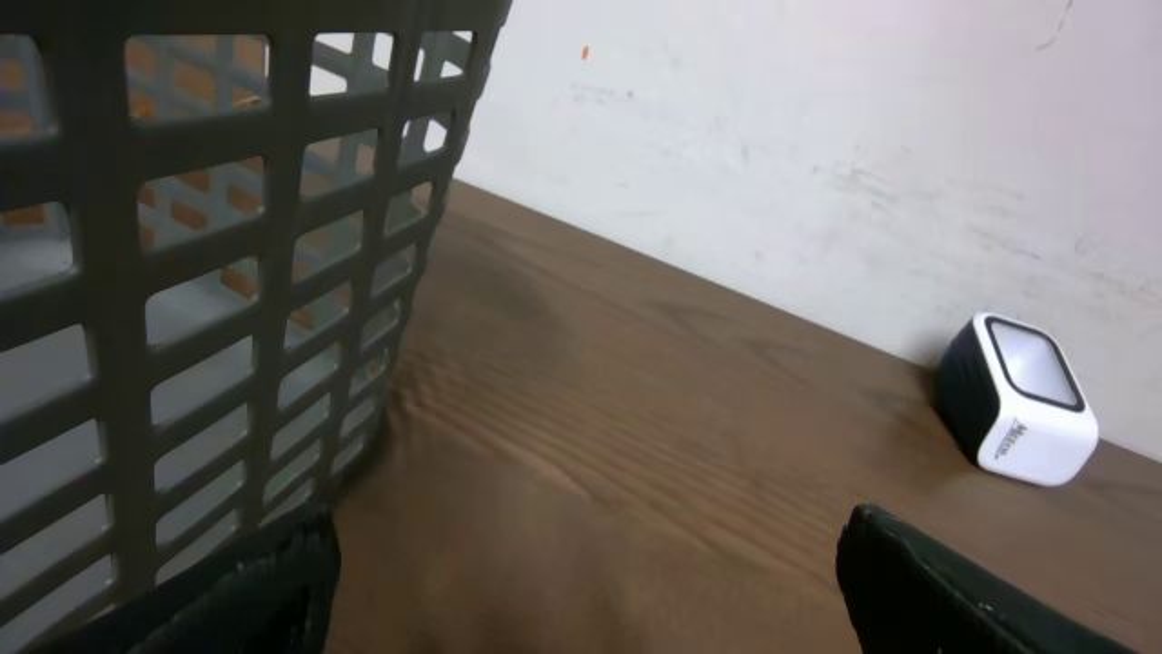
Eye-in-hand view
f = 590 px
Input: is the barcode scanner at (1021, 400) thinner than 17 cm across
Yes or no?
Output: Yes
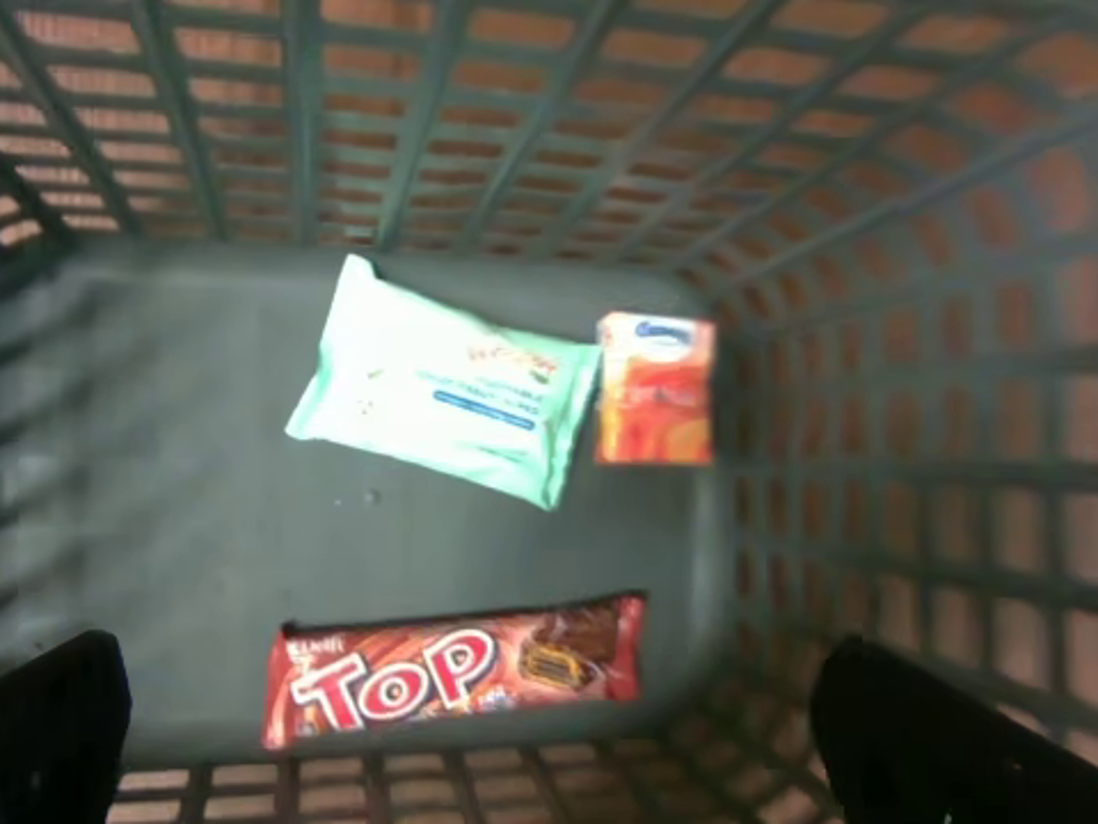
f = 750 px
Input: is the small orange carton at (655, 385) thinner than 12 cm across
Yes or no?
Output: Yes
